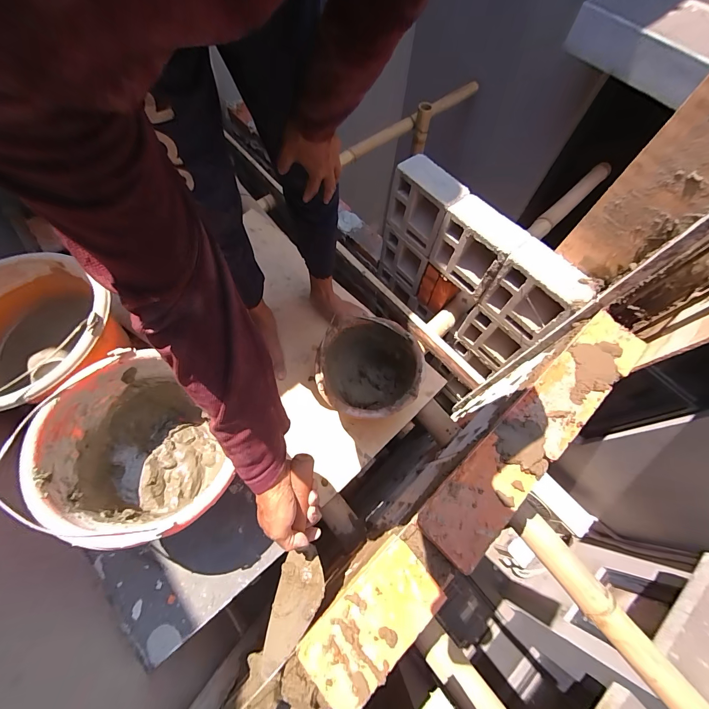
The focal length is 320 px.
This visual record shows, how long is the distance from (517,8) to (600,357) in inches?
70.72

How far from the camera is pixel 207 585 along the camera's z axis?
1.587 ft

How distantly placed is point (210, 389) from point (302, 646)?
1.170 feet

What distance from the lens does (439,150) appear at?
183.8cm

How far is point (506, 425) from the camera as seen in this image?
0.544 m

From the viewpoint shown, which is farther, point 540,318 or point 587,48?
point 587,48

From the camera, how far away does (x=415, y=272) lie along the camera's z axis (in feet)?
3.636

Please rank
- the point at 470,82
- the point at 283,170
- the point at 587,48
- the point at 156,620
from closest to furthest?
the point at 156,620, the point at 283,170, the point at 587,48, the point at 470,82

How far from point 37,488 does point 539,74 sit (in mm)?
2215

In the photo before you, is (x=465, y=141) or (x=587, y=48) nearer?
(x=587, y=48)

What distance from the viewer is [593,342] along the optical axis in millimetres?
602

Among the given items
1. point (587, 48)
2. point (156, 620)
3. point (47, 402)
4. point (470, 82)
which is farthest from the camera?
point (470, 82)

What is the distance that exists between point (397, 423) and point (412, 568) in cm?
40.7

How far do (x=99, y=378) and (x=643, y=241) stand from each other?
0.963m

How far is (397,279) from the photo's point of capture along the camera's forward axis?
1.220 m

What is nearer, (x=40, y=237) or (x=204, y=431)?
(x=204, y=431)

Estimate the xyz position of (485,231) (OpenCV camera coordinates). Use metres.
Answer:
(0.354, -0.332, 0.872)

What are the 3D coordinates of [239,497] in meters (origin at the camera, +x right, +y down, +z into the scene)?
(-0.192, 0.239, 0.539)

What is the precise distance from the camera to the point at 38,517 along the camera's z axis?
0.347m

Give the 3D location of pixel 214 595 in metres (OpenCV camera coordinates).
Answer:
(-0.207, 0.357, 0.479)

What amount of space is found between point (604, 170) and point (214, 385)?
1.747 metres

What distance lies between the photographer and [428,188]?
872 mm

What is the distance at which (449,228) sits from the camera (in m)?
0.876
